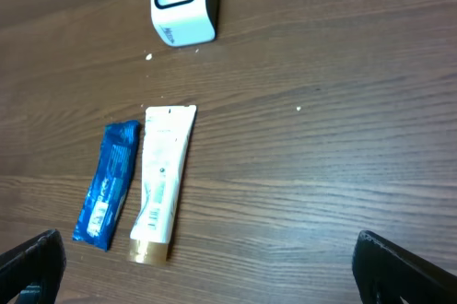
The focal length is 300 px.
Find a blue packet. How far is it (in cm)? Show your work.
Pixel: (111, 182)
Opposite edges: (90, 243), (128, 121)
Size in the image = √((128 − 90)² + (243 − 121)²) = 128 px
Real size ≈ 18.0 cm
Depth = focal length × real size ÷ size in the image = 300 × 18.0 ÷ 128 = 42.2 cm
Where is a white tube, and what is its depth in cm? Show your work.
Pixel: (168, 119)
Opposite edges: (151, 263), (171, 106)
Size in the image = √((171 − 151)² + (263 − 106)²) = 158 px
Real size ≈ 21.2 cm
Depth = focal length × real size ÷ size in the image = 300 × 21.2 ÷ 158 = 40.3 cm
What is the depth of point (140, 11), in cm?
55.2
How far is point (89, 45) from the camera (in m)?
0.58
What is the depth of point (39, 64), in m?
0.63
